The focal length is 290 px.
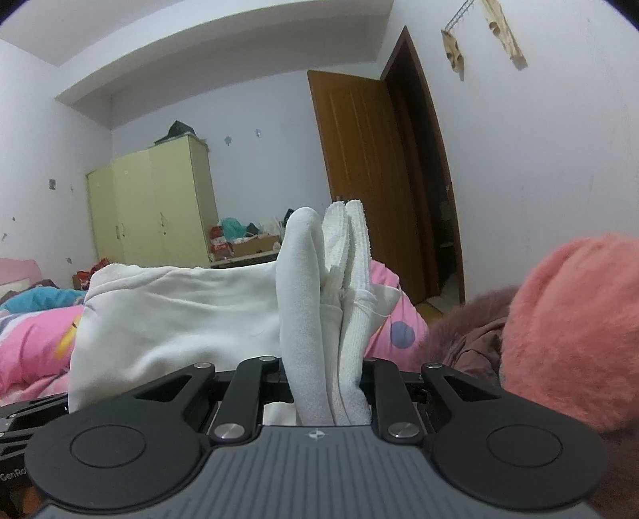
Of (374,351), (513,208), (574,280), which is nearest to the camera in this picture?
(574,280)

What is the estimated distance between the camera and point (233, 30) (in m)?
1.654

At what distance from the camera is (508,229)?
1.092 metres

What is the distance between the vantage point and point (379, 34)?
186.7 cm

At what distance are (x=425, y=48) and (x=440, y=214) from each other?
4.495ft

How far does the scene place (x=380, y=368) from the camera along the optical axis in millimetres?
89

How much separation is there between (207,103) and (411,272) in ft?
7.614

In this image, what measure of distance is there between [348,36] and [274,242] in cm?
208.5

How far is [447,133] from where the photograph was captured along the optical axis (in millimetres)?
1425

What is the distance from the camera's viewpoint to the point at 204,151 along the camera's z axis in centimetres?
224.6

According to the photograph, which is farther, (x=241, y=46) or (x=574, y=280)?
(x=241, y=46)

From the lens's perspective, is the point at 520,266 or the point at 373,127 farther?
the point at 373,127

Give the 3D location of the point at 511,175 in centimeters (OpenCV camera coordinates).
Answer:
(78.8, -39.7, 98.0)

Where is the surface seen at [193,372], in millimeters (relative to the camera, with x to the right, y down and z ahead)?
(-38, 30, 82)

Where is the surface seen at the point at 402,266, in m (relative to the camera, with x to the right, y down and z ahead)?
(0.659, -0.054, 2.248)

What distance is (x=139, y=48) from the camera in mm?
1446

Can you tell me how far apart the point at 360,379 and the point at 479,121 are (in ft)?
4.692

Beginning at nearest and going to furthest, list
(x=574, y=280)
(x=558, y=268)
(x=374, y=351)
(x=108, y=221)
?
(x=574, y=280)
(x=558, y=268)
(x=374, y=351)
(x=108, y=221)

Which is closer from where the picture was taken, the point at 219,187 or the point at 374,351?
the point at 374,351

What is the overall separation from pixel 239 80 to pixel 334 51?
2.956 ft

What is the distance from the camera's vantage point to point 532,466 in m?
0.038

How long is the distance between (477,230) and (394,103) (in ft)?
4.941

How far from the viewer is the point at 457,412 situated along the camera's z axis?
61mm
